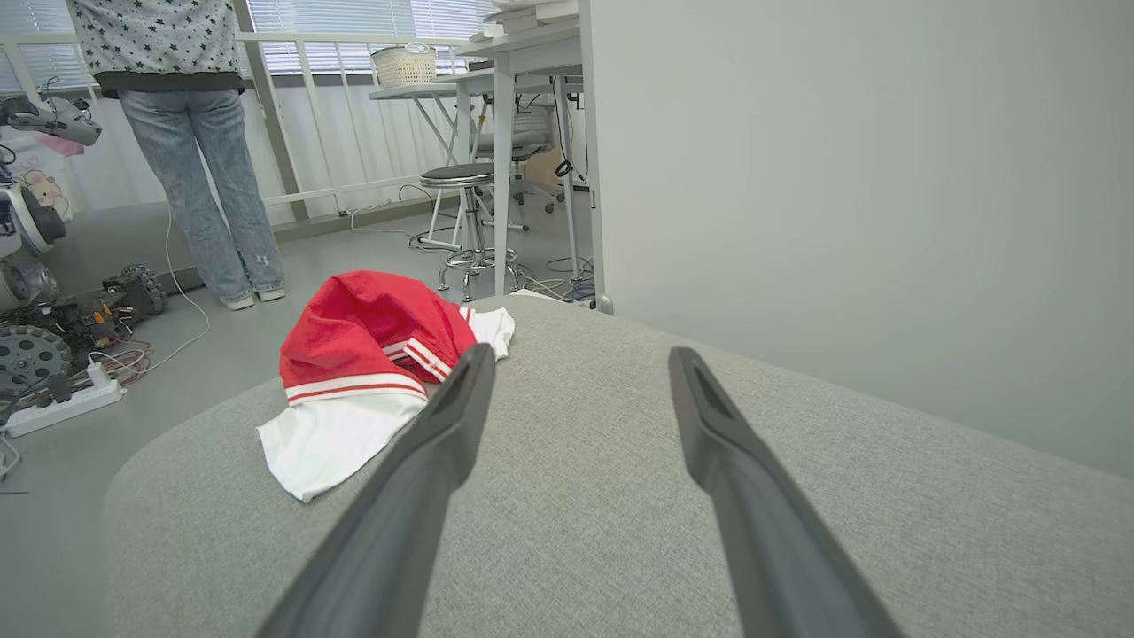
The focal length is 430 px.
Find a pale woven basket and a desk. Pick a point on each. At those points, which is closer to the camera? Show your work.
Pale woven basket: at (403, 64), depth: about 188.0 cm
Desk: at (501, 71), depth: about 109.1 cm
Compare the depths: 109.1 < 188.0
Closer: desk
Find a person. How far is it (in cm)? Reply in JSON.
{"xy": [199, 133], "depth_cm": 153.7}
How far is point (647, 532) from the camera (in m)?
0.249
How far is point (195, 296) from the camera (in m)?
2.058
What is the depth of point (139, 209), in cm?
210.7
